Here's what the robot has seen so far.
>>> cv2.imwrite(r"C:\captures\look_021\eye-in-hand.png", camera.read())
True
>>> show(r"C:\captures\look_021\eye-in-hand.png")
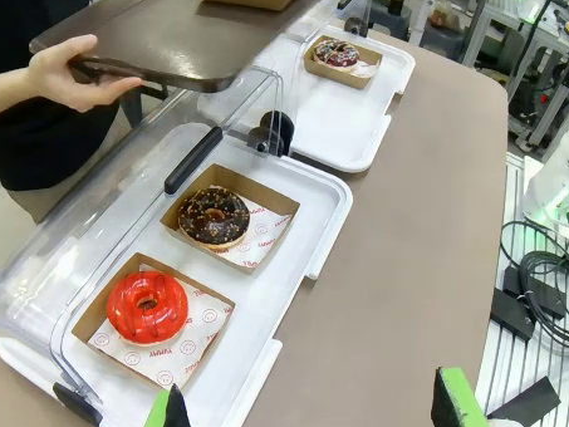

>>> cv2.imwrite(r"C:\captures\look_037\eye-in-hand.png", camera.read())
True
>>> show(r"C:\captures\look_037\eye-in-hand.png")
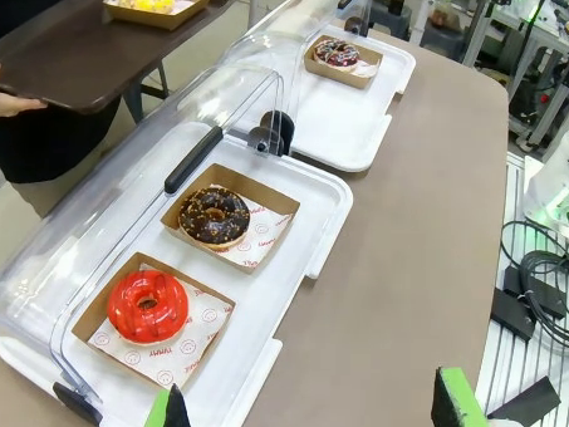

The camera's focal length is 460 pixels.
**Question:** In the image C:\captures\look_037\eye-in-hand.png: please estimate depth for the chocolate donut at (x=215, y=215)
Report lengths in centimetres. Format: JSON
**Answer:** {"estimate_cm": 59.2}

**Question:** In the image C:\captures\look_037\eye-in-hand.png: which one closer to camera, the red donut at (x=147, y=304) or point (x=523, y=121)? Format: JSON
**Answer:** {"estimate": "red donut at (x=147, y=304)"}

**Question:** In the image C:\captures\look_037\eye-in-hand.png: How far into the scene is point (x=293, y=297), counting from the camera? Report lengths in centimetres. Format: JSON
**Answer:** {"estimate_cm": 56.3}

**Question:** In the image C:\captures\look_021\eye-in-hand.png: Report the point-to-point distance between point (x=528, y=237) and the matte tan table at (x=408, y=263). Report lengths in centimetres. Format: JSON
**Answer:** {"estimate_cm": 45.8}

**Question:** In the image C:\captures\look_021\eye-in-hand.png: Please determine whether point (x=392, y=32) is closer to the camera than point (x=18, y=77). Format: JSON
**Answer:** {"estimate": false}

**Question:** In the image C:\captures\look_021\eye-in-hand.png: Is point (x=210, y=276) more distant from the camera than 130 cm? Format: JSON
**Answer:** {"estimate": false}

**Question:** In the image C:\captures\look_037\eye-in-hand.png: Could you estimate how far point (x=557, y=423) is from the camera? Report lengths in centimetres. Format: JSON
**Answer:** {"estimate_cm": 63.4}

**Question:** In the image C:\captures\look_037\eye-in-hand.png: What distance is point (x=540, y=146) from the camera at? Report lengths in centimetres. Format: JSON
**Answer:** {"estimate_cm": 238.3}

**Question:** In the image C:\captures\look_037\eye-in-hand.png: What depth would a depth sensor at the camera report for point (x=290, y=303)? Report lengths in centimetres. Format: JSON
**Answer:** {"estimate_cm": 52.9}

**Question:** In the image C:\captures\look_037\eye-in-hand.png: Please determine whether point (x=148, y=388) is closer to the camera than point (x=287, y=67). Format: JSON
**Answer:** {"estimate": true}

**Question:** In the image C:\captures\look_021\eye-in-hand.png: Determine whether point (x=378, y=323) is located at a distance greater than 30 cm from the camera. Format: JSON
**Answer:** {"estimate": true}

